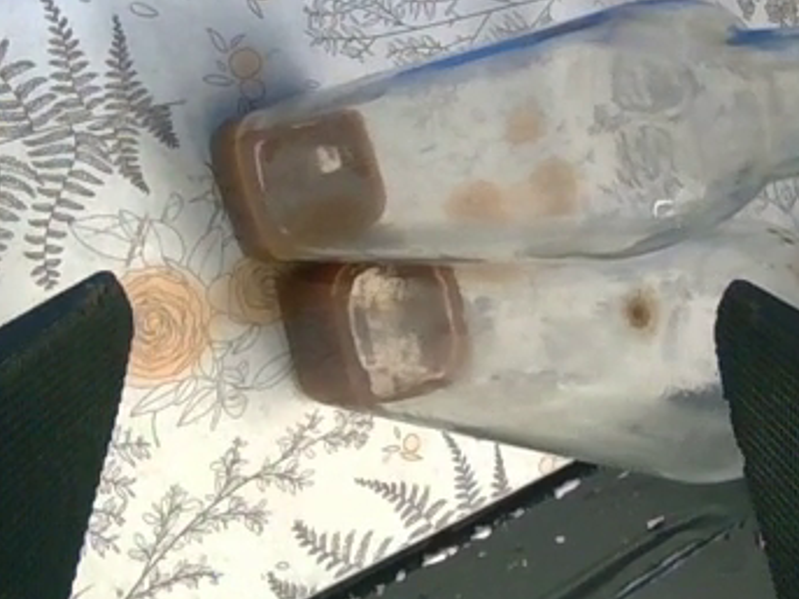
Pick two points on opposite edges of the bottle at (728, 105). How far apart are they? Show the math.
Physical span ≈ 4.3 cm
Edges: (708, 3), (748, 199)
Span in pixels = √((748 − 708)² + (199 − 3)²) = 200 px
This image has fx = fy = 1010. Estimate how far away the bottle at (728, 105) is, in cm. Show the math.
Distance from the camera = focal length × physical span ÷ span in pixels = 1010 × 4.3 ÷ 200 = 21.7 cm
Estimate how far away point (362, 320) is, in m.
0.315
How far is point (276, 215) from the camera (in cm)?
32.7
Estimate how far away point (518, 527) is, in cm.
42.3
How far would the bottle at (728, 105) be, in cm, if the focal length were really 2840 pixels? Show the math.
Distance from the camera = focal length × physical span ÷ span in pixels = 2840 × 4.3 ÷ 200 = 61.1 cm
